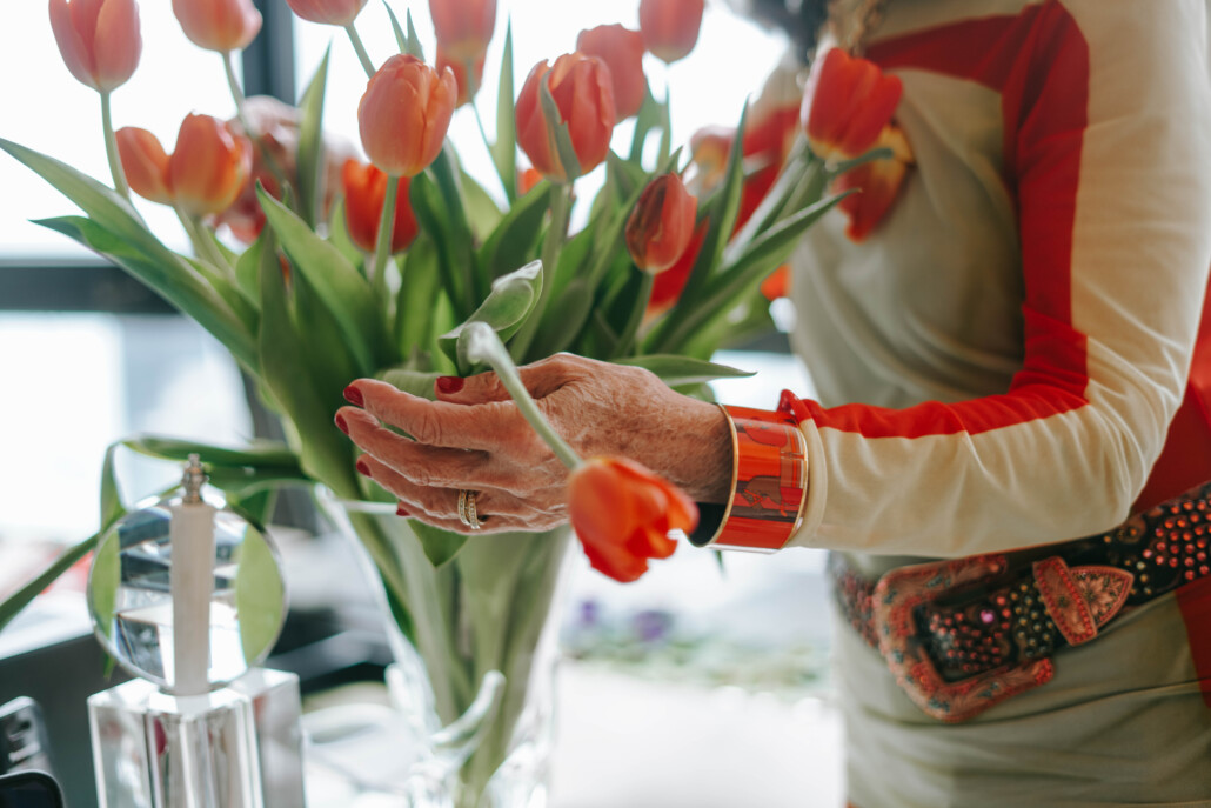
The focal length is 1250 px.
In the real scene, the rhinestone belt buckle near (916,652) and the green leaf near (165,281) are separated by four hundred twenty millimetres, point to point.
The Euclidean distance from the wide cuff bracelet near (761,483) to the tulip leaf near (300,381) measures two hundred nine millimetres.
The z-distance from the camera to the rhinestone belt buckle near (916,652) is six hundred sixty-four millimetres.
